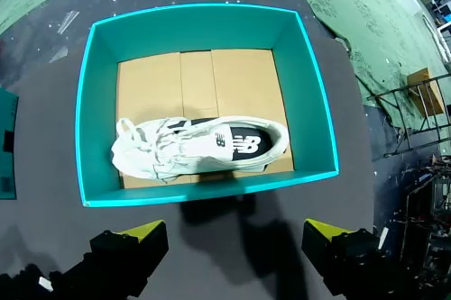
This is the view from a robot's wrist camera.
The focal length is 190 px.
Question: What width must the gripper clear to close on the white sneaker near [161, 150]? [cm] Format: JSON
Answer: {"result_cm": 7.5}

